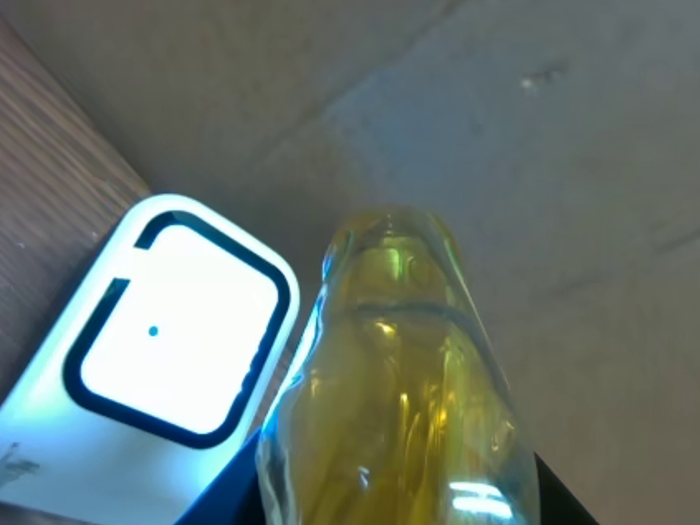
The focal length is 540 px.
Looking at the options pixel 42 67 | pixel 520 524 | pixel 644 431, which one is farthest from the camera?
pixel 42 67

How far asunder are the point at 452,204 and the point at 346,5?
0.342 feet

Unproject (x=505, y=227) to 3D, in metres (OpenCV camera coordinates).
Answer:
(0.078, -0.017, 0.261)

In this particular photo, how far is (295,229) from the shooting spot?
320 mm

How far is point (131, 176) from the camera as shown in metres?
0.331

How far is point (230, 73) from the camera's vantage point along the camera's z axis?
0.937 ft

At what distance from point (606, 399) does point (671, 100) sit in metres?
0.168

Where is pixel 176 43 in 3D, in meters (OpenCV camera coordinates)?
(-0.090, -0.115, 0.291)

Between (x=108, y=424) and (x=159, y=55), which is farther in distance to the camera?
(x=159, y=55)

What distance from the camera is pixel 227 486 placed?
0.073 m

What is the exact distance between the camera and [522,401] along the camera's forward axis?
315 millimetres

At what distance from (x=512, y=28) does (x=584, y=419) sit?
0.219 m

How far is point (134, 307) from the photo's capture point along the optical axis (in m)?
0.214

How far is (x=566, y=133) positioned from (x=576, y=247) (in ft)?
0.187

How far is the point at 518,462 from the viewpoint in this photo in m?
0.076

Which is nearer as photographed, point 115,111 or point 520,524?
point 520,524

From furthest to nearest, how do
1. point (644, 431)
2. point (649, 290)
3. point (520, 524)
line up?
point (644, 431)
point (649, 290)
point (520, 524)

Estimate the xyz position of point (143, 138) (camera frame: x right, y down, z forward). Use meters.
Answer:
(-0.122, -0.074, 0.332)

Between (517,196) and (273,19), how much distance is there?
0.471 ft

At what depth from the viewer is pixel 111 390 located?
0.204m

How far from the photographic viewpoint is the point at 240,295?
23.8 cm

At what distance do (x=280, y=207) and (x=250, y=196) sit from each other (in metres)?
0.020

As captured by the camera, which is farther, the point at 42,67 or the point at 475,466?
the point at 42,67
